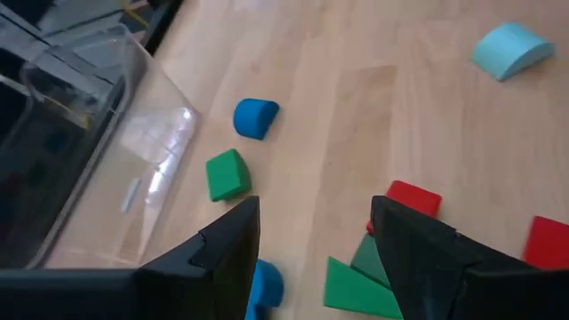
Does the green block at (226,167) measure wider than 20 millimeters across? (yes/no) yes
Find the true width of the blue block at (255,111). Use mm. 36 millimeters
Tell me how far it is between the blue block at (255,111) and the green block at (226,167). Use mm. 57 millimeters
